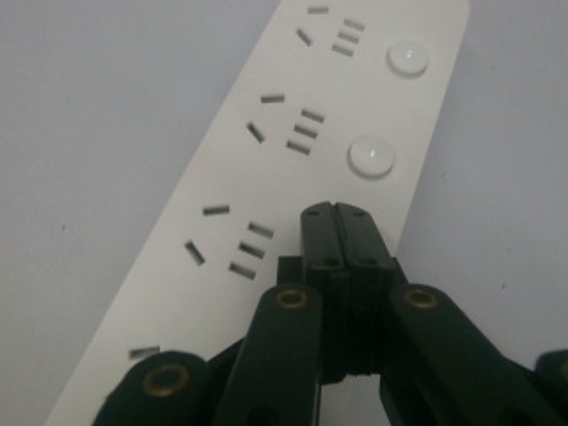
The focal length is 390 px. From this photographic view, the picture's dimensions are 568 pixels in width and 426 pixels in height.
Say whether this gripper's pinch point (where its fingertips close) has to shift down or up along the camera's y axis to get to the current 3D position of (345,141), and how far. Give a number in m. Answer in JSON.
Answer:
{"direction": "up", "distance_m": 0.029}

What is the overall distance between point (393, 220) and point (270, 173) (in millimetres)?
39

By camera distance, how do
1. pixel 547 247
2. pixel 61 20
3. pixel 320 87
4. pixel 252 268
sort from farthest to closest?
pixel 61 20 > pixel 547 247 > pixel 320 87 > pixel 252 268

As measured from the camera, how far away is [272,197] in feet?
0.376

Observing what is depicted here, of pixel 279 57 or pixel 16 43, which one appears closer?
pixel 279 57

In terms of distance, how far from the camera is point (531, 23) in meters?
0.190

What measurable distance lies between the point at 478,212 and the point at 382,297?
0.332 feet

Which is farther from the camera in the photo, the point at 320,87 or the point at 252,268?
the point at 320,87

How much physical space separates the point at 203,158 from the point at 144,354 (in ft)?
0.187

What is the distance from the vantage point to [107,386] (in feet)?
0.313

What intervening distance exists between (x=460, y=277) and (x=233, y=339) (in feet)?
0.298

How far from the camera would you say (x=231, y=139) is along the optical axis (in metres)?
0.120

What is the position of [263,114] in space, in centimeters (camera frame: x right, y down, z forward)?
(-0.6, -3.2, 12.4)

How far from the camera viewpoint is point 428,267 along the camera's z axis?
14.4cm

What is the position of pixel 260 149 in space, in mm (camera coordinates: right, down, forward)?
(-7, -20, 120)

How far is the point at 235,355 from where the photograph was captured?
0.222ft

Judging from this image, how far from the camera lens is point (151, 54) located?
168 millimetres

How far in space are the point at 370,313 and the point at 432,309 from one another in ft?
0.040

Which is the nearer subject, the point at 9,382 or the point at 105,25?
the point at 9,382

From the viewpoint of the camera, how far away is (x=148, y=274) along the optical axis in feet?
0.345

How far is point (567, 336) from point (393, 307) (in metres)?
0.115

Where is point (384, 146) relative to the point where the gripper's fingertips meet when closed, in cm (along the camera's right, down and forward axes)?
(2.1, -2.7, 0.9)

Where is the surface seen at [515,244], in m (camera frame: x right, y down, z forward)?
(0.091, 0.012, 0.150)

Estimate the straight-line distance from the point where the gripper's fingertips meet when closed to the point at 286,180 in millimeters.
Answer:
19

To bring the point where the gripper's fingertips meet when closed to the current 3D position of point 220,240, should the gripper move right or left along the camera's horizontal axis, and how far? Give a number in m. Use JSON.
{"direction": "left", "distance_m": 0.028}

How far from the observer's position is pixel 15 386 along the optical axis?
12.1 cm

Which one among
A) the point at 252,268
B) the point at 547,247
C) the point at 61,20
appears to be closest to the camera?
the point at 252,268
